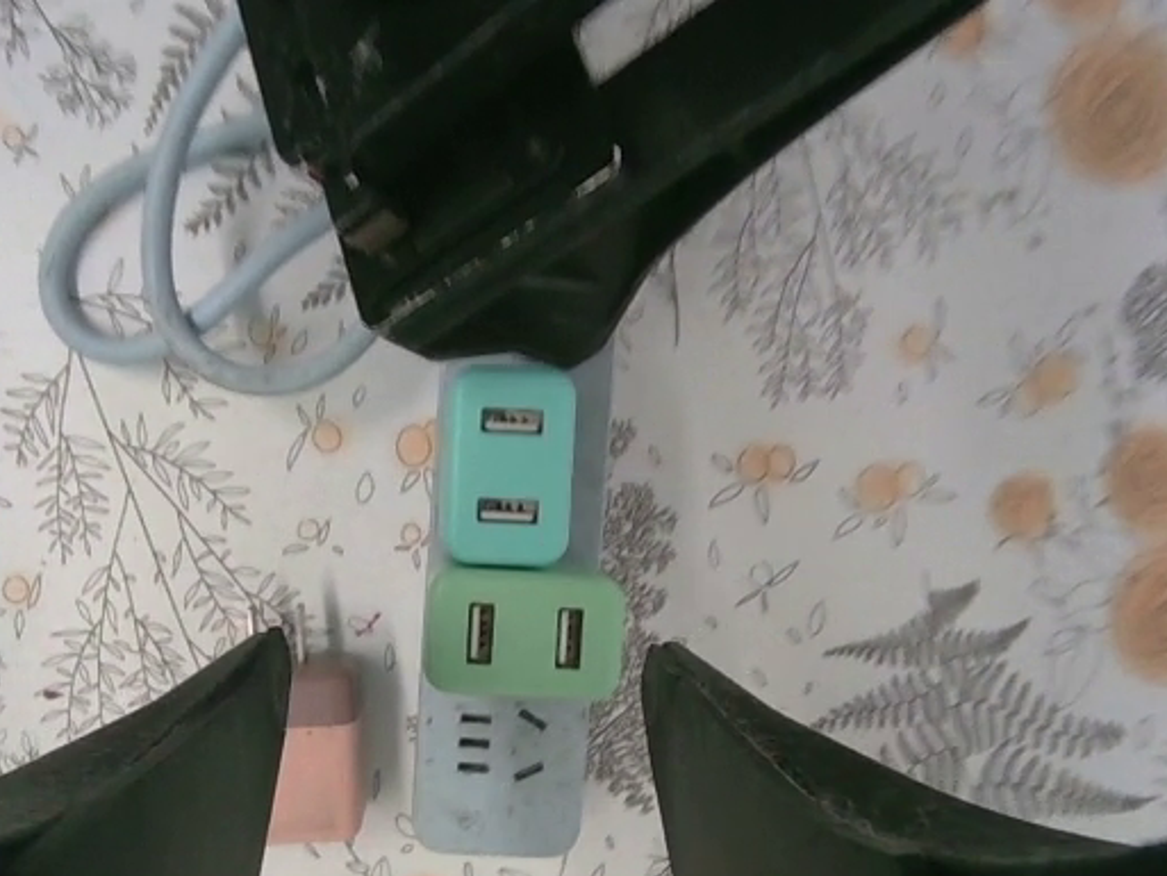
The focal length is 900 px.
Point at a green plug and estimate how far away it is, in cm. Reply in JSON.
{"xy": [524, 638], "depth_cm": 18.2}
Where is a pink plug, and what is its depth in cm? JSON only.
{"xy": [319, 770], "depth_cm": 22.7}
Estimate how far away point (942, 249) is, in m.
0.25
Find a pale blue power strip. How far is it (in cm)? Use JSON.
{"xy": [501, 786], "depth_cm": 22.7}
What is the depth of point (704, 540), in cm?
25.6
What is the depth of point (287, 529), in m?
0.25
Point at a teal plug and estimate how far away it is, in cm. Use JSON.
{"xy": [506, 463], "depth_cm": 18.0}
